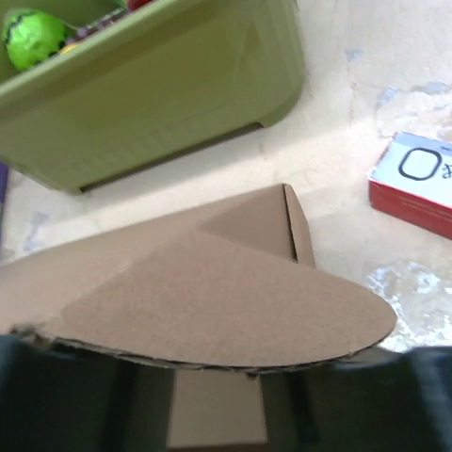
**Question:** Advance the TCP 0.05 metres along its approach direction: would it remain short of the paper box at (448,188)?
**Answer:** Yes.

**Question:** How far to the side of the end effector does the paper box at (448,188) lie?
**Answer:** 15.0 centimetres right.

